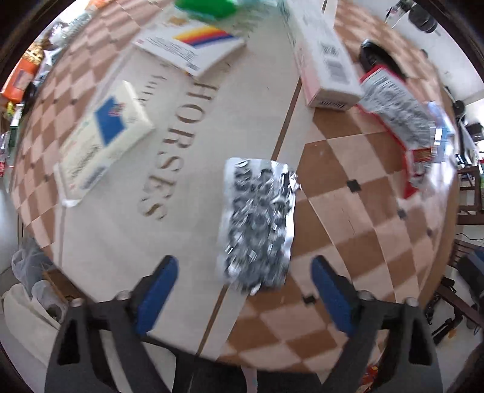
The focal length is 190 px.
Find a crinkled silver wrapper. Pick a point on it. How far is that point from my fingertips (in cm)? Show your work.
Where the fingertips would meet: pixel (243, 253), depth ≈ 13.1 cm
Crinkled silver wrapper: pixel (256, 234), depth ≈ 13.8 cm
Ahead = object depth - fingertip depth = 13.8 - 13.1 = 0.7 cm
Right of the fingertips ≈ 1.0 cm
Down from the fingertips ≈ -1.3 cm
Straight-line distance = √(ahead² + right² + down²) = √(0.7² + 1.0² + (-1.3)²) = 1.8 cm
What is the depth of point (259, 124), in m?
0.14
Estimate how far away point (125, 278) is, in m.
0.14
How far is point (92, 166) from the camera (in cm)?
13.6
